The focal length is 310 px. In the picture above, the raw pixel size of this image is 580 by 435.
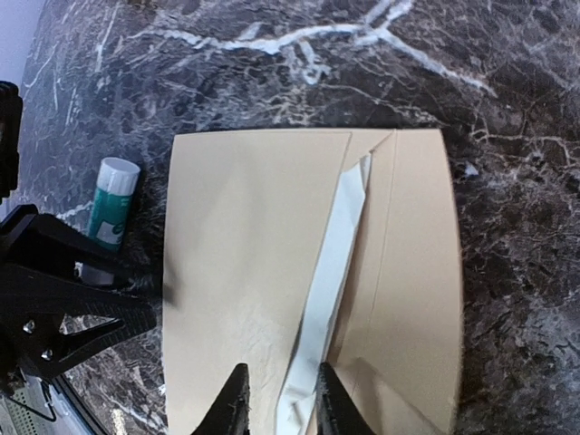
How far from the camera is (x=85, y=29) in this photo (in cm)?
23.9

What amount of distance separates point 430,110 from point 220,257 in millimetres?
101

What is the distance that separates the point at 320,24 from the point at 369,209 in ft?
0.248

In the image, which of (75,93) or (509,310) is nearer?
(509,310)

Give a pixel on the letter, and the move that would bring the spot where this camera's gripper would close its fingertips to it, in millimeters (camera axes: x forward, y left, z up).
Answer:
(331, 263), offset (10, -16, 37)

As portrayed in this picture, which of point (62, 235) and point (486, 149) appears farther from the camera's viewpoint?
point (62, 235)

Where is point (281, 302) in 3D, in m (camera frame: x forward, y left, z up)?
(0.115, 0.000, -0.032)

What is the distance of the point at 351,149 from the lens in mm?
102

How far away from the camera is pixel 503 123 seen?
75 mm

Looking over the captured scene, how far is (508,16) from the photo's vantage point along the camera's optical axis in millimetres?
69

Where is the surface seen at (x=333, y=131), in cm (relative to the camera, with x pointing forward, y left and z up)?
(10.5, -1.8, 3.0)

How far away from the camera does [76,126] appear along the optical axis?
0.229 meters

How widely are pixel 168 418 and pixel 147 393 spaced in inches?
0.95

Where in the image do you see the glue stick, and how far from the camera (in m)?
(113, 213), 0.159 m

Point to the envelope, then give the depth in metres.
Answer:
[236,236], 0.128 metres

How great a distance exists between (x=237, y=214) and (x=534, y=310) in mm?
115

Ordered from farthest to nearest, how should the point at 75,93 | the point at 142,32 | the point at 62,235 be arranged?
1. the point at 75,93
2. the point at 142,32
3. the point at 62,235

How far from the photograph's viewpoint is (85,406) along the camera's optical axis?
261mm

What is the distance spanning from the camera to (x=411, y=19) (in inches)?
3.45

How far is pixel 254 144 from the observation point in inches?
4.86
